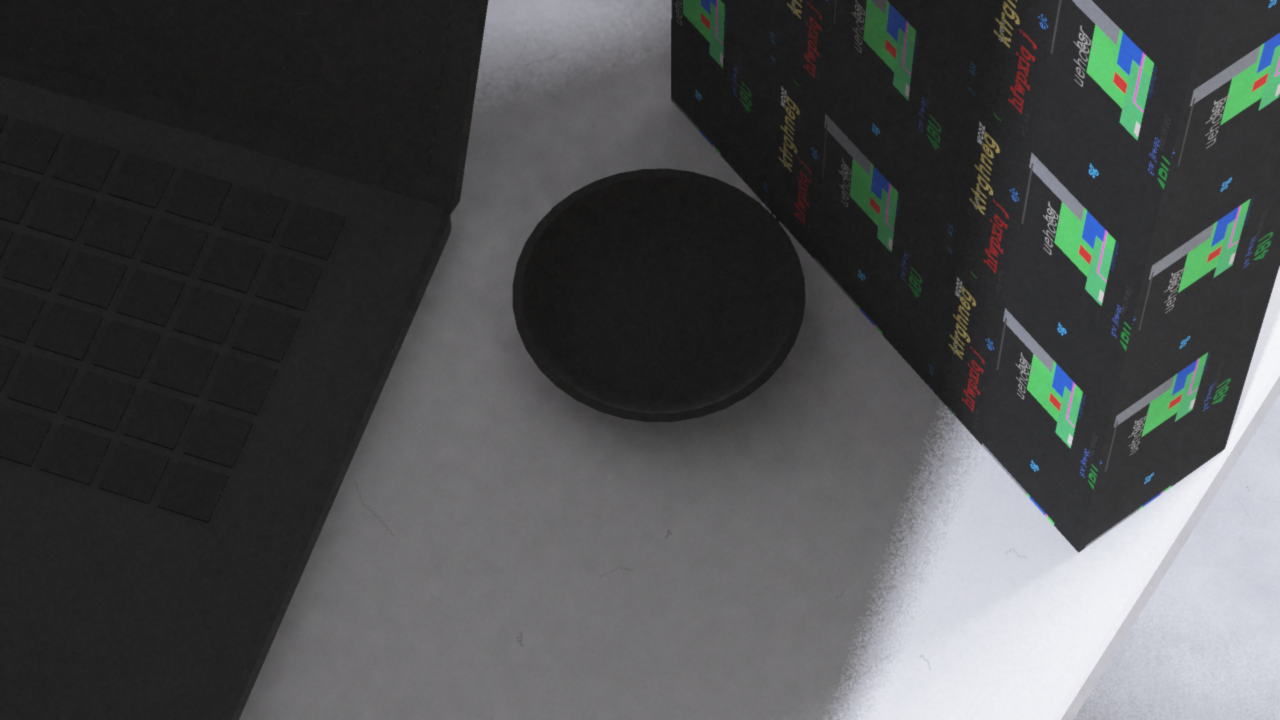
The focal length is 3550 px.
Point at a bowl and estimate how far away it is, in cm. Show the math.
Position in the image: (658, 295)
Edge pixels: (512, 295), (804, 295)
Apparent size = 804 − 512 = 292 px
Actual size ≈ 8.8 cm
Depth = focal length × actual size ÷ apparent size = 3550 × 8.8 ÷ 292 = 107.0 cm
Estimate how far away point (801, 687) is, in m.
1.033
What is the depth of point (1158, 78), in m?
0.844
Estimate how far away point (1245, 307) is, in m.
0.982
